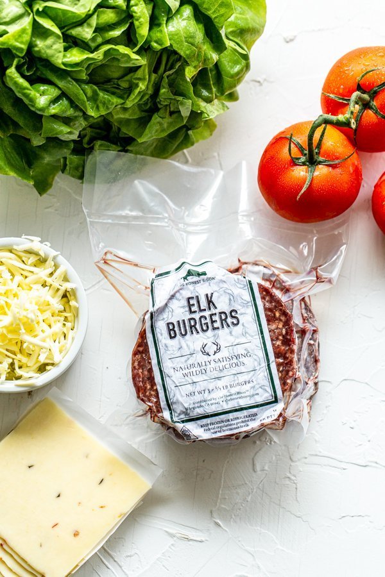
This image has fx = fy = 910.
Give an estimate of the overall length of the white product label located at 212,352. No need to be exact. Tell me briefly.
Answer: Approximately 115 millimeters.
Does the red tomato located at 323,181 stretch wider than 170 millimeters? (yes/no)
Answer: no
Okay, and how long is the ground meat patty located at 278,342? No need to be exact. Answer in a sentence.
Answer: It comes to about 111 millimeters.
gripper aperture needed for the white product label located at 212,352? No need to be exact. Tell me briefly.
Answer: 79 millimeters wide.
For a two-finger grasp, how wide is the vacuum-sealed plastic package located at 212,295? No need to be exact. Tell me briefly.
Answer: Best guess: 157 millimeters.
